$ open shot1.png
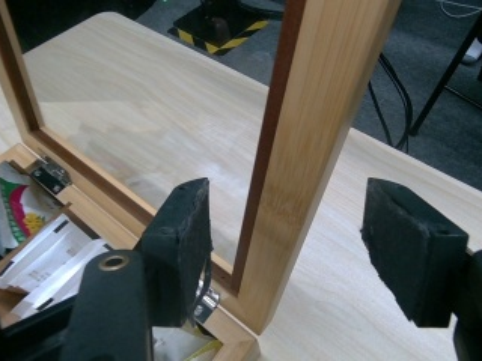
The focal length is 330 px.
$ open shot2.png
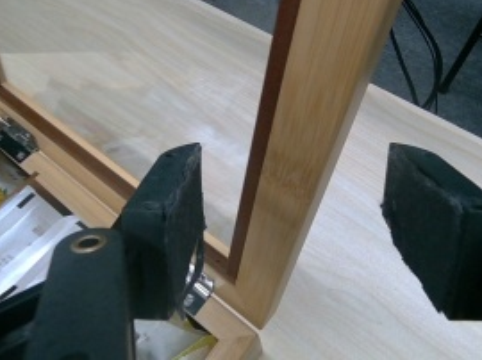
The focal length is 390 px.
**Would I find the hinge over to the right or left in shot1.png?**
left

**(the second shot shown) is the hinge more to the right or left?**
left

